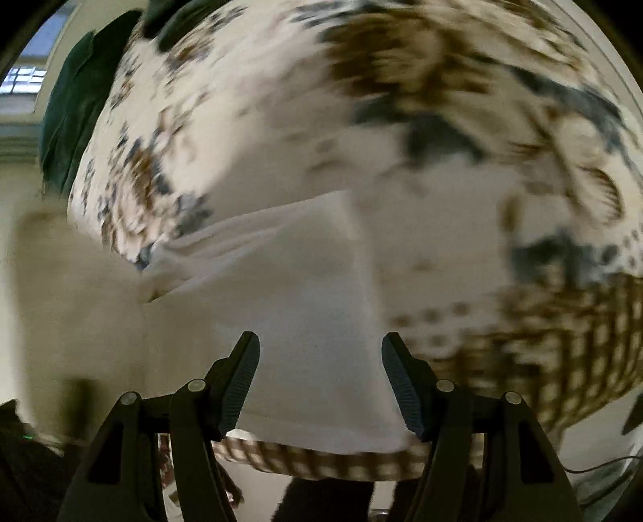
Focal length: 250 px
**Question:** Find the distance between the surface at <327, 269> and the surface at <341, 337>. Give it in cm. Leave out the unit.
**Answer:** 5.5

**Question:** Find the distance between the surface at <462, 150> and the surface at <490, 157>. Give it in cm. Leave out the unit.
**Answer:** 2.3

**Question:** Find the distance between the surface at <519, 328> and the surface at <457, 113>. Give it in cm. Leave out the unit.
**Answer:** 16.8

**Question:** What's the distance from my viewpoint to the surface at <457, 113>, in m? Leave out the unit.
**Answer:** 0.136

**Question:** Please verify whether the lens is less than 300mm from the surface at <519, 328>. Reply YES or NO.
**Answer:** YES

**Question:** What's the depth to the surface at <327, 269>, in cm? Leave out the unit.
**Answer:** 19.3

